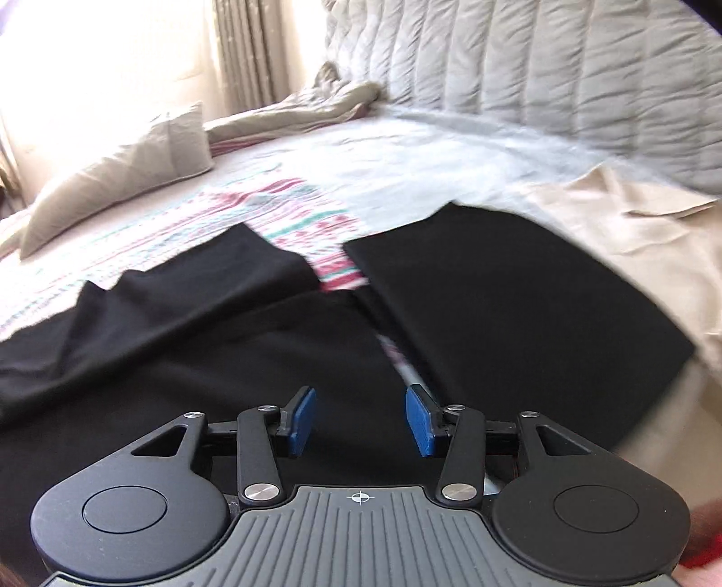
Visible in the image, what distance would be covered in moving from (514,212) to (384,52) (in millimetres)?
942

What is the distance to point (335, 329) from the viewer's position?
0.26m

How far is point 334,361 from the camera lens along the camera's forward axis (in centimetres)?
23.5

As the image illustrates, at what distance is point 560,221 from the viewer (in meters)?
0.36

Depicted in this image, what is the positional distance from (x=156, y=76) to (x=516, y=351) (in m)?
2.60

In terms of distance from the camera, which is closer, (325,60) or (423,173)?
(423,173)

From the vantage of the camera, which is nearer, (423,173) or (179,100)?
(423,173)

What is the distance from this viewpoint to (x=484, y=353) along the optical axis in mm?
217

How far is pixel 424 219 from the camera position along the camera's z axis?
379 mm

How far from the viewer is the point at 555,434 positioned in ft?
0.25

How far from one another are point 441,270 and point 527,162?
46.2cm

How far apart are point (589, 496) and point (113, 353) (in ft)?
1.14

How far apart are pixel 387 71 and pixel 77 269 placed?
1057mm

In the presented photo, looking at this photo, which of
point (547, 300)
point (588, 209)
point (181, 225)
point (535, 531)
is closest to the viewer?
point (535, 531)

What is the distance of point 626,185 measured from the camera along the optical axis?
380mm

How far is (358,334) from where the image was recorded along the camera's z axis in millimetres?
254

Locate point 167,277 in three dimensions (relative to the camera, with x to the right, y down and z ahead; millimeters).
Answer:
(-239, -42, 356)

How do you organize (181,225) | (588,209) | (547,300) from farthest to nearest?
(181,225)
(588,209)
(547,300)

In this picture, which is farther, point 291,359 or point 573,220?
point 573,220

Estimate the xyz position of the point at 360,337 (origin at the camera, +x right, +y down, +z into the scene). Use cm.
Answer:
(-0.3, 1.9, 25.1)

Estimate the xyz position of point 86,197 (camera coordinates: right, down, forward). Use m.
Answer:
(-0.723, -0.301, 0.614)

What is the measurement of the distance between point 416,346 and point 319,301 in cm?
10.0

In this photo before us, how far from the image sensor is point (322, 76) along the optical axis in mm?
1185
